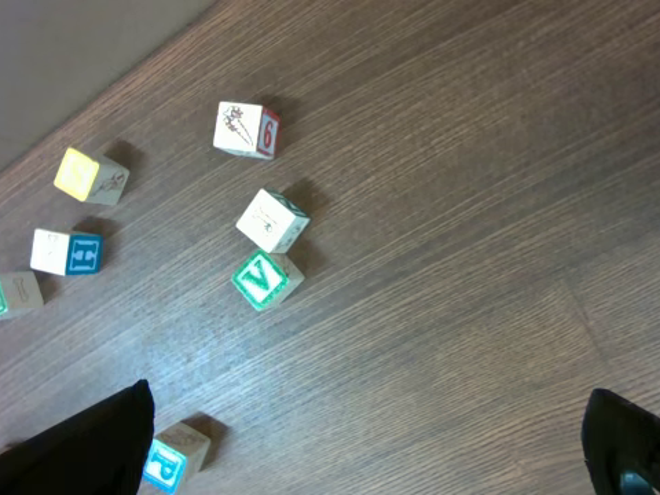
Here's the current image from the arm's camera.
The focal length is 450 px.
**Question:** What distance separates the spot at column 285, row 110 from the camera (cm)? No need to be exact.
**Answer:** 31 cm

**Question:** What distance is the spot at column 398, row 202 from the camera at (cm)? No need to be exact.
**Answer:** 29 cm

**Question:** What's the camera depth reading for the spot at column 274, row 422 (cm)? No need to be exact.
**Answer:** 32 cm

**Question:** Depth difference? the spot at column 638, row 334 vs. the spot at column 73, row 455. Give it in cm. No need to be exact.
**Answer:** 18 cm

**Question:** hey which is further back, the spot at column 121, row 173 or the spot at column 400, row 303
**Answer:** the spot at column 121, row 173

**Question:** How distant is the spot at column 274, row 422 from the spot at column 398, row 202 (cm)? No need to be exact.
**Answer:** 18 cm

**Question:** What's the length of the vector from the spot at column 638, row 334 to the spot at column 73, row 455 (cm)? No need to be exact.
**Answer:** 29 cm

